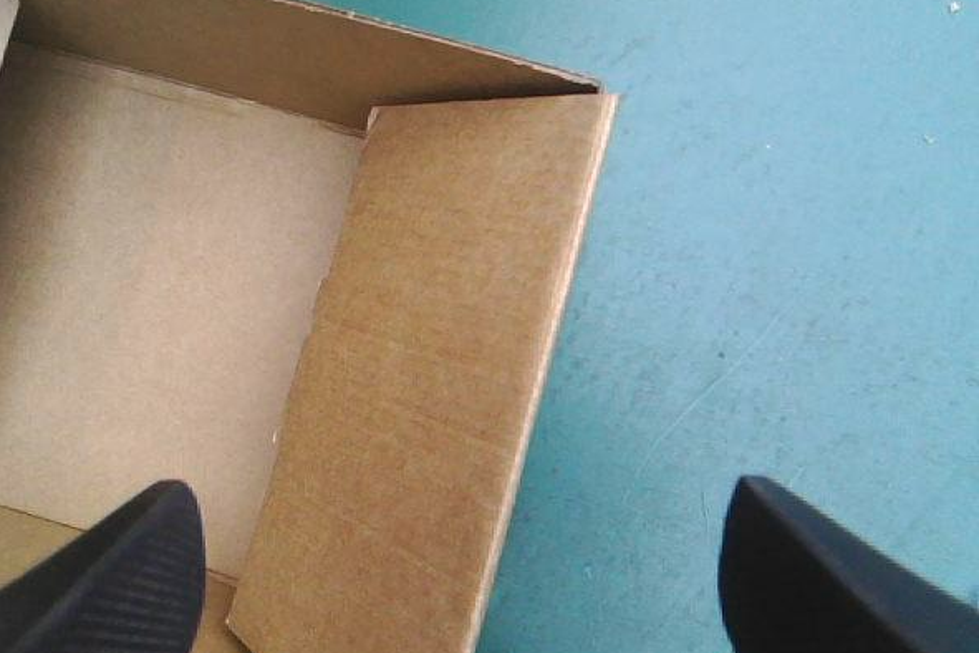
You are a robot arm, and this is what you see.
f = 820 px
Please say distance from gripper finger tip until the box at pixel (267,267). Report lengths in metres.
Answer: The gap is 0.214 m.
